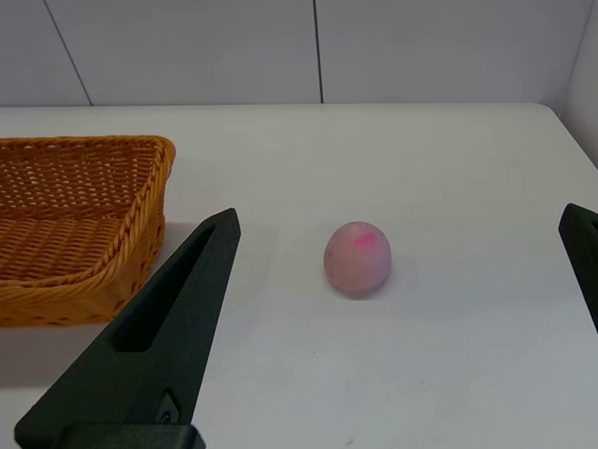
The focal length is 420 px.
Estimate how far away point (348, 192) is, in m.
0.486
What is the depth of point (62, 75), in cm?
67.1
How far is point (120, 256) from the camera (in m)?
0.297
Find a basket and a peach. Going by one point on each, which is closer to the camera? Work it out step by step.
Basket: at (53, 229), depth: about 42.7 cm
Peach: at (357, 256), depth: about 32.6 cm
Compare the depths: 32.6 < 42.7
Closer to the camera: peach
